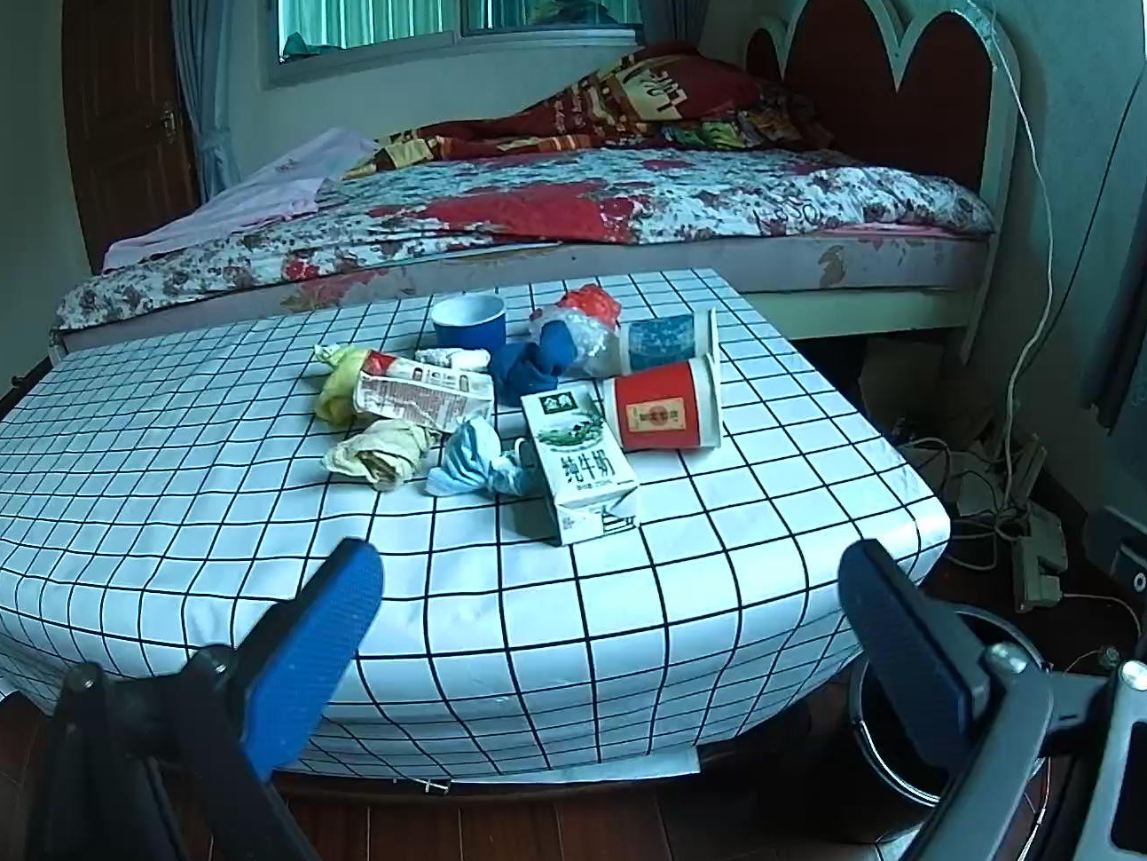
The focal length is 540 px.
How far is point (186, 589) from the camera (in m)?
0.274
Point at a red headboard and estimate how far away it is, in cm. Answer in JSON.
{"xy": [923, 101], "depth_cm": 100.8}
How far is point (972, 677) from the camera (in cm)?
6.1
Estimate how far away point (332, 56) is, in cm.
170.8
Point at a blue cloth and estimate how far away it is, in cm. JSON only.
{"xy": [475, 462], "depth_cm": 36.6}
